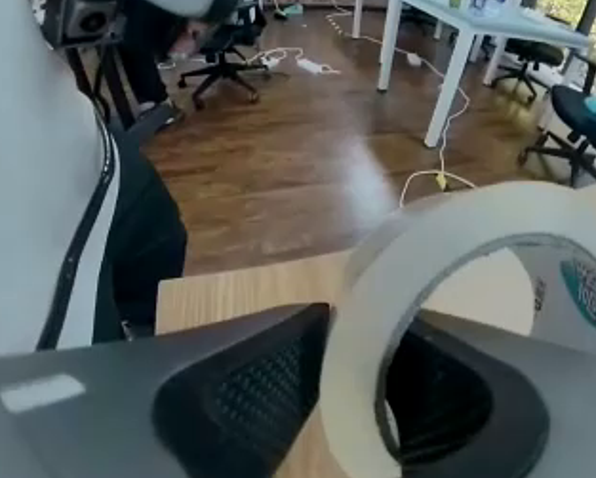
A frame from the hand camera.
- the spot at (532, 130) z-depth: 151 centimeters.
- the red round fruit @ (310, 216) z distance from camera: No red round fruit visible.
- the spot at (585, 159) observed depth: 110 centimeters.
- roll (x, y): (497, 216)
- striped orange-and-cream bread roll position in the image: Not in this picture.
